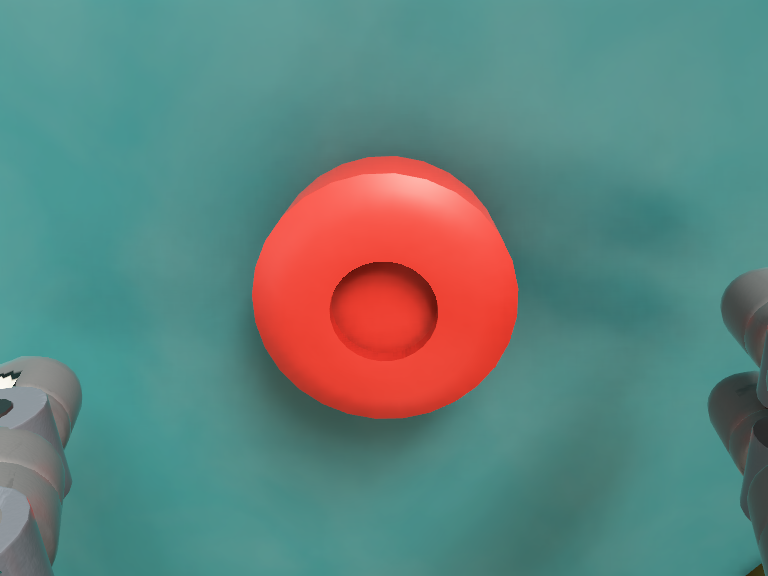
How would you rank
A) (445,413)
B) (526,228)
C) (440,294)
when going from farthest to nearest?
1. (445,413)
2. (526,228)
3. (440,294)

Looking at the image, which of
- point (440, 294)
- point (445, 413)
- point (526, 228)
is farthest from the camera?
point (445, 413)

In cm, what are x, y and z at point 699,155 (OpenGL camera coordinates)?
(7.5, 3.1, -14.3)

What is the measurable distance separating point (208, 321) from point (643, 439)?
12.7 cm

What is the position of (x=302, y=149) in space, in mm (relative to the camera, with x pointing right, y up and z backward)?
(-20, 33, -146)

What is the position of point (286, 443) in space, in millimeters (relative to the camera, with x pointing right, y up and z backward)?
(-29, -46, -177)

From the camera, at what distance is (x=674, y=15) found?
0.435 feet

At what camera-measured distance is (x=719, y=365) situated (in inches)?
6.43

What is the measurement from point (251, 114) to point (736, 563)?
19.5 centimetres

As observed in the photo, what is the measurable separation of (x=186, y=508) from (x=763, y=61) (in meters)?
0.196

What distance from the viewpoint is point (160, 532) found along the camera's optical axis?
0.191m

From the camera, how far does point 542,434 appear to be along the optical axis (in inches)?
6.82

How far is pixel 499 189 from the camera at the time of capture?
148 mm

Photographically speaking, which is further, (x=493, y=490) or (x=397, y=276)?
(x=493, y=490)

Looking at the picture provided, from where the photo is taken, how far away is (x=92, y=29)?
138 millimetres

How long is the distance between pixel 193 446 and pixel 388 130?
0.354ft

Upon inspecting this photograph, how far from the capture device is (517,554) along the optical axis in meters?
0.190

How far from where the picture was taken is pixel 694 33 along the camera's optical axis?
0.134m

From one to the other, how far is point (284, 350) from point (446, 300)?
0.127 ft

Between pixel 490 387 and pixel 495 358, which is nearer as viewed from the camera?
pixel 495 358

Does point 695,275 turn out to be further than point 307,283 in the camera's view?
Yes

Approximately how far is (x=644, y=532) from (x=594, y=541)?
0.015 m

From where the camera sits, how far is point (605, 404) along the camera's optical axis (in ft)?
0.554
